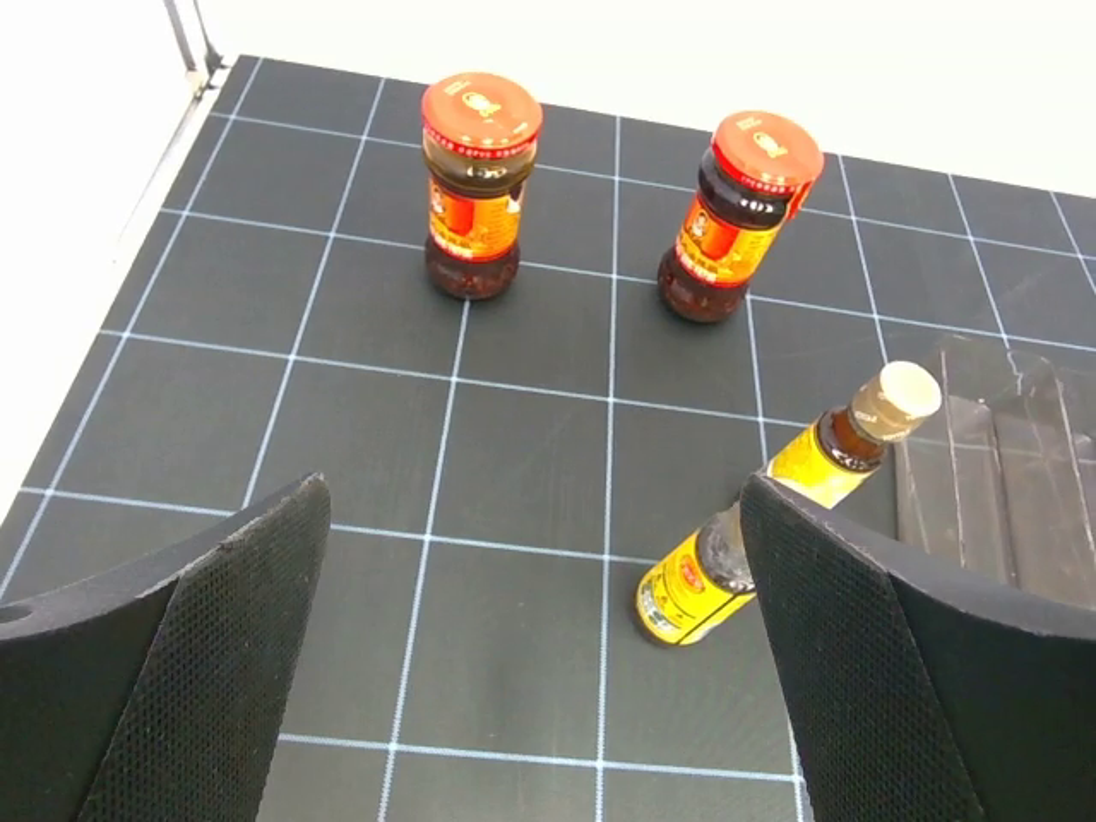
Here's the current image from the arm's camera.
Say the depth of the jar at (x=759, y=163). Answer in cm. Approximately 37.6 cm.
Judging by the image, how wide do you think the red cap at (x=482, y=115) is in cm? Approximately 6.4 cm.
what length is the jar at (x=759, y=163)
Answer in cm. Approximately 13.7 cm.
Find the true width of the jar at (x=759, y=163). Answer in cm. Approximately 5.5 cm.
